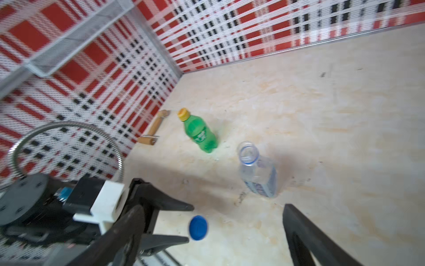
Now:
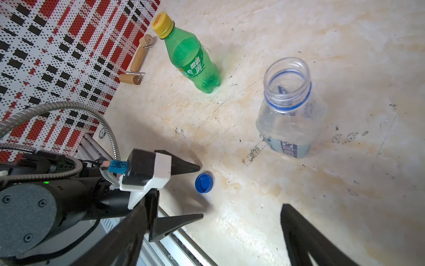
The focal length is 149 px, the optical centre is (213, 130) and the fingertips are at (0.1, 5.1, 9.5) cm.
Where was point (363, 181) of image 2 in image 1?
[311, 212]
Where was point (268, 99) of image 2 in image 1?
[240, 159]
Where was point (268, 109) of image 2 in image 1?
[242, 164]
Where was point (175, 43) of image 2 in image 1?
[188, 122]
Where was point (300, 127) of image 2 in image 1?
[258, 173]
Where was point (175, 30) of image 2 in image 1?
[190, 116]
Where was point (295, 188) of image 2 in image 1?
[271, 221]
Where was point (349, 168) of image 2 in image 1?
[302, 204]
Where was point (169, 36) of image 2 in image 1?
[186, 120]
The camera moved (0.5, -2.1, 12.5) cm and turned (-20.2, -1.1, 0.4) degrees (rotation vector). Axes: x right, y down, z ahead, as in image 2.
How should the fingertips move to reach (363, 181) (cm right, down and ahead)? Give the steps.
Same point in image 1: (311, 212)
Lens distortion: small
Without the rotation = (311, 212) rotated by (20.2, 1.1, -0.4) degrees = (304, 153)
Disparity in x = 304 - 363 = -59 px
Pixels from centre = 304 - 213 = 91 px
Depth = (focal length * move right - pixels from centre * move ahead) / disparity = (149 * 0.5 - 91 * 12.5) / (-59) = (74.5 - 1137.5) / (-59) = -1063 / (-59) = 18.0 cm
Right of the camera ≈ 18.1 cm
Down from the camera ≈ 5.8 cm
From the fingertips = (right, down, depth) - fingertips = (18.1, 5.8, 18.0) - (0.1, 5.1, 9.5) = (18.0, 0.7, 8.5) cm
Is that point where the fingertips would close? no
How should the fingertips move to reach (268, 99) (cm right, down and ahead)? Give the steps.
Same point in image 1: (240, 159)
Lens distortion: small
Without the rotation = (240, 159) rotated by (20.2, 1.1, -0.4) degrees = (243, 106)
Disparity in x = 243 - 268 = -25 px
Pixels from centre = 243 - 213 = 30 px
Depth = (focal length * move right - pixels from centre * move ahead) / disparity = (149 * 0.5 - 30 * 12.5) / (-25) = (74.5 - 375) / (-25) = -300.5 / (-25) = 12.0 cm
Right of the camera ≈ 4.4 cm
Down from the camera ≈ -2.3 cm
From the fingertips = (right, down, depth) - fingertips = (4.4, -2.3, 12.0) - (0.1, 5.1, 9.5) = (4.3, -7.4, 2.5) cm
Is that point where the fingertips would close? no
